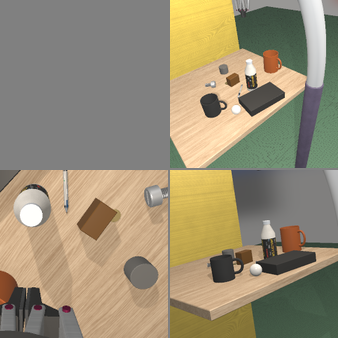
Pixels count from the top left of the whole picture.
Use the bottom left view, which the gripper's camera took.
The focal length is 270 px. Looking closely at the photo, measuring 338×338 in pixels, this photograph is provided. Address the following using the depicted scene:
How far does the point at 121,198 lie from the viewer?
0.529 m

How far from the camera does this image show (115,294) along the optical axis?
597mm

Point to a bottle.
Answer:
(32,210)

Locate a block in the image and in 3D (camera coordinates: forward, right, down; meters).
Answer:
(96, 219), at (0.482, 0.020, -0.061)

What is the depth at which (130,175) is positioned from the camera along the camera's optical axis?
1.698 ft

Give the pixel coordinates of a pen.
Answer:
(65,180)

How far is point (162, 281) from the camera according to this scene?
60.3cm

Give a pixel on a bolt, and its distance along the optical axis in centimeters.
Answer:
(158,194), 49.9 centimeters

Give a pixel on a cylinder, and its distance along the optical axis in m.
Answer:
[140,272], 0.538 m

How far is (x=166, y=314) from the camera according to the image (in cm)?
63.2

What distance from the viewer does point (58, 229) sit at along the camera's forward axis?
530 millimetres

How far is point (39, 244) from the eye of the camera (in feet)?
1.749

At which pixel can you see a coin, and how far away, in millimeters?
(117, 217), 538 millimeters
